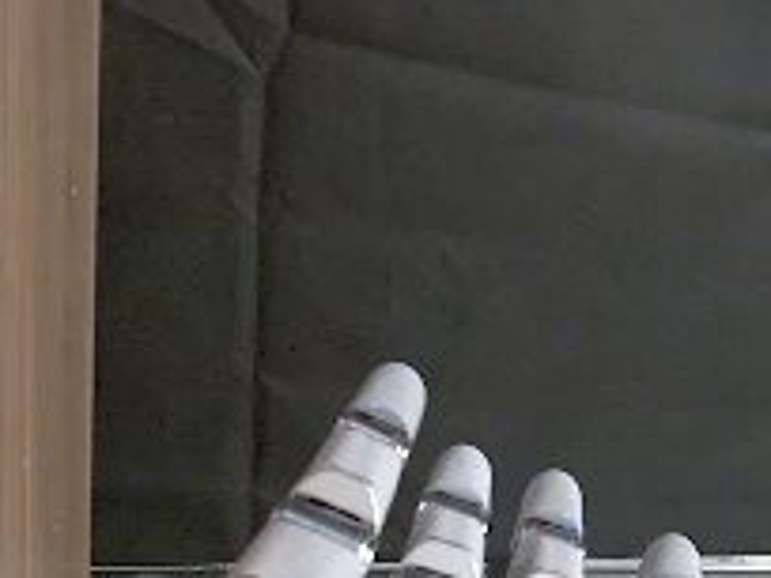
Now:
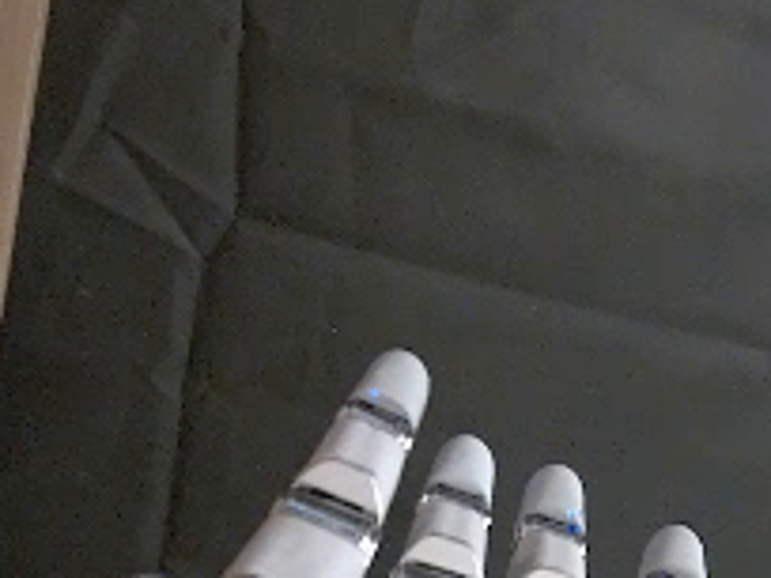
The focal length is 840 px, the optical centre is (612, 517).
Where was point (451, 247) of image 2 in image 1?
[489, 49]
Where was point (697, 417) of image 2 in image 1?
[725, 206]
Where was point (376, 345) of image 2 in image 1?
[427, 153]
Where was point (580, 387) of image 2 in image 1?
[616, 183]
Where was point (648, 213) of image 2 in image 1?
[672, 0]
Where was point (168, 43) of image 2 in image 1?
out of view
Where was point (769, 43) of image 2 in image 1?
out of view
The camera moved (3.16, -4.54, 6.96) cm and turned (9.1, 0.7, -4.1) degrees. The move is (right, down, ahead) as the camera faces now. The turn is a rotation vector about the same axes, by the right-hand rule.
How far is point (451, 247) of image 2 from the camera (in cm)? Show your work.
Match in image 1: (489, 49)
Lens distortion: small, but non-square pixels can throw off triangulation
Depth: about 55.1 cm
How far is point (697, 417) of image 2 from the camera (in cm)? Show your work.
Match in image 1: (725, 206)
Lens distortion: small, but non-square pixels can throw off triangulation
Depth: about 65.5 cm
